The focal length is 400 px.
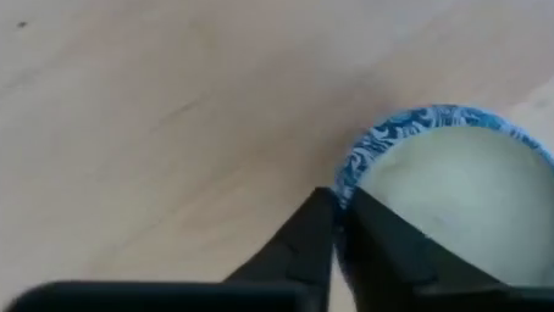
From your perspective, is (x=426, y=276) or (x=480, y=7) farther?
(x=480, y=7)

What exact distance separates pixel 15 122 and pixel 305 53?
0.078 metres

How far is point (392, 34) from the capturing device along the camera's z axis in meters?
0.122

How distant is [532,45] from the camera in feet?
0.458

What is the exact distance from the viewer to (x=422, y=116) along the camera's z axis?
101mm

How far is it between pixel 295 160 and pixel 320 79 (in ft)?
0.086

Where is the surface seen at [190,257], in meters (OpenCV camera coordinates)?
(-0.026, 0.031, 0.124)

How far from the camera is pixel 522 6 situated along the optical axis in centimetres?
13.4

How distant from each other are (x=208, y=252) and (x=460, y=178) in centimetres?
7.8

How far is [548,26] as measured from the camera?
0.458ft

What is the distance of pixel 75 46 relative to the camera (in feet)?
0.326

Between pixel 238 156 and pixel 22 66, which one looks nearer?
pixel 22 66

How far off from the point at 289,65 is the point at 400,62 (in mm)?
38

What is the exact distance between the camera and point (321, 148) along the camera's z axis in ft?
0.415

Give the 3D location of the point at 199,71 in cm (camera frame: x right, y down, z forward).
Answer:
(-2.1, -2.3, 10.9)

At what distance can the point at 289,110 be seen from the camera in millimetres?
120

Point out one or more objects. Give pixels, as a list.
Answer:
- blue-patterned candle cup (466, 193)

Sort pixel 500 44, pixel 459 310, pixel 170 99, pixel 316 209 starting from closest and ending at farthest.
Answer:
1. pixel 459 310
2. pixel 316 209
3. pixel 170 99
4. pixel 500 44
